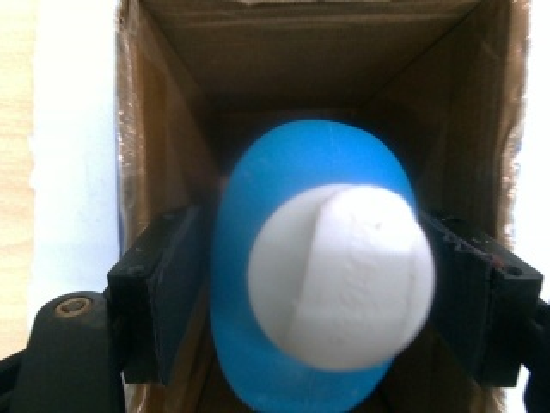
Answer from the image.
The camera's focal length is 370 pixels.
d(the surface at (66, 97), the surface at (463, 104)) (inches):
10.0
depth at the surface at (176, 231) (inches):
3.3
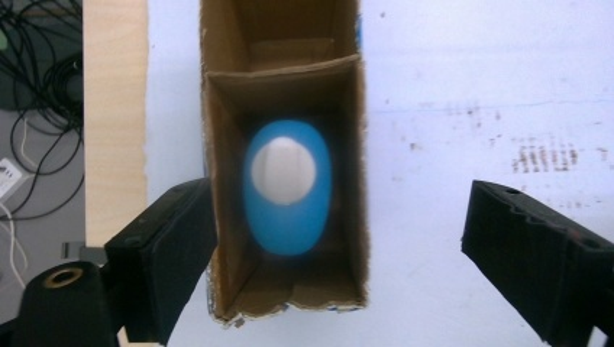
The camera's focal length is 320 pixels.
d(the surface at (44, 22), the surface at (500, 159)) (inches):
55.4
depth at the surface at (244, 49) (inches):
12.7
